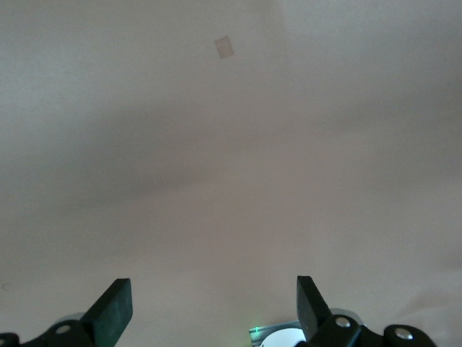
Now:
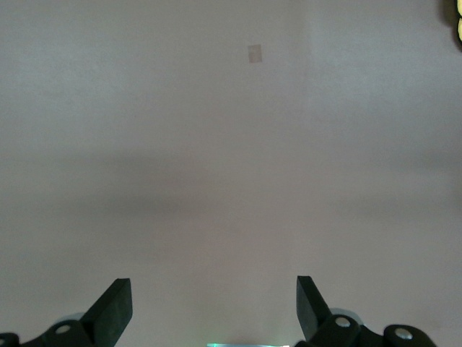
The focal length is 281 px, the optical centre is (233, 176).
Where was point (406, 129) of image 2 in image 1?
[406, 87]
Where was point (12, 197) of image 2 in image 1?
[26, 252]
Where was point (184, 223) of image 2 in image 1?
[198, 234]
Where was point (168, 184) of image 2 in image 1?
[172, 203]
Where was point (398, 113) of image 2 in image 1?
[395, 71]
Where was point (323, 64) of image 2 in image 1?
[302, 39]
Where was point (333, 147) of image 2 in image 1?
[331, 125]
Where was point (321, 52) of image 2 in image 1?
[297, 25]
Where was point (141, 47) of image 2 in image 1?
[99, 73]
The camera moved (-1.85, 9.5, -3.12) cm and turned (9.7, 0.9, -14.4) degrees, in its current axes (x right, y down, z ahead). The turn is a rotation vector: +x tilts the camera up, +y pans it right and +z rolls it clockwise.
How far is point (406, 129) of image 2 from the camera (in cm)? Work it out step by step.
Same point in image 1: (406, 87)
Lens distortion: small
With the camera's turn undone = (406, 87) rotated by (-9.7, -0.9, 14.4) degrees = (406, 180)
Parallax in y = 180 − 129 = 51 px
Pixels from centre = 180 − 176 = 4 px
Depth = (focal length × move down − pixels from centre × move ahead) ÷ parallax = (281 × 9.5 − 4 × (-3.12)) ÷ 51 = (2669.5 − (-12.48)) ÷ 51 = 2681.98 ÷ 51 = 52.6 cm
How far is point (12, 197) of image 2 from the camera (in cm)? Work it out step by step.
Same point in image 1: (26, 252)
Lens distortion: small
With the camera's turn undone = (26, 252) rotated by (-9.7, -0.9, 14.4) degrees = (-10, 247)
Parallax in y = 247 − 197 = 50 px
Pixels from centre = 247 − 176 = 71 px
Depth = (focal length × move down − pixels from centre × move ahead) ÷ parallax = (281 × 9.5 − 71 × (-3.12)) ÷ 50 = (2669.5 − (-221.52)) ÷ 50 = 2891.02 ÷ 50 = 57.8 cm
